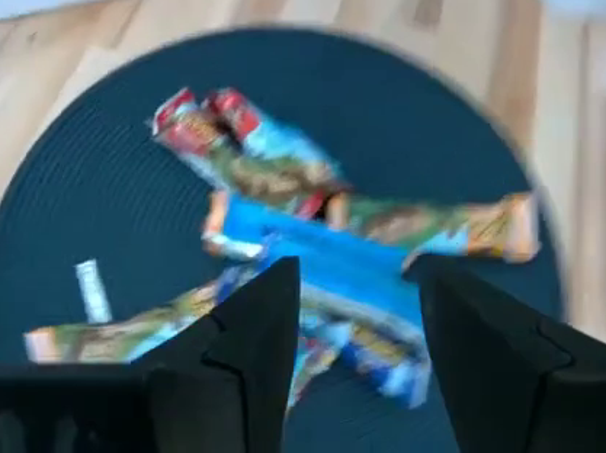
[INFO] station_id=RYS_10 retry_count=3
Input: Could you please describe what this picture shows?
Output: A blurry view from a gripper's camera shows several colourful wrapped bars, one with a plain blue surface, scattered on a dark round mat or board over a light wooden surface.
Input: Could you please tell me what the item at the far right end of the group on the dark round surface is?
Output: It looks like a wrapped bar with green, brown and orange colouring.
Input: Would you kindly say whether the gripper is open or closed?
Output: It is open.
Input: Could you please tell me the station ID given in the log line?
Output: The station ID is RYS_10.
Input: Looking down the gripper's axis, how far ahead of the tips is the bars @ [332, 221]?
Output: The along-axis distance from the fingertips to the bars @ [332, 221] works out to 19 cm.
